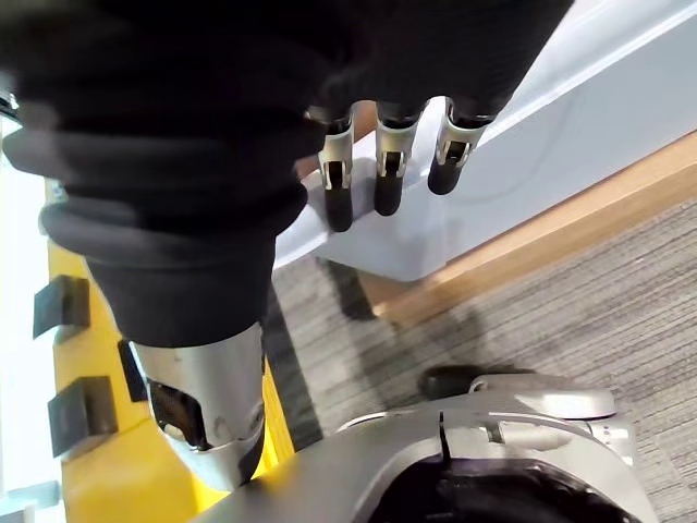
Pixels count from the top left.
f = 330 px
The distance between the camera and pixel (x=258, y=292) comes out to 7.2 centimetres.
The additional distance from the camera to pixel (x=536, y=293), beyond pixel (x=290, y=493), is 43.9 centimetres.
Measured from the camera, the closer of pixel (x=368, y=371) and pixel (x=528, y=58) is pixel (x=528, y=58).
The segment joining pixel (x=178, y=440) and pixel (x=258, y=292) has a length of 4.6 centimetres.
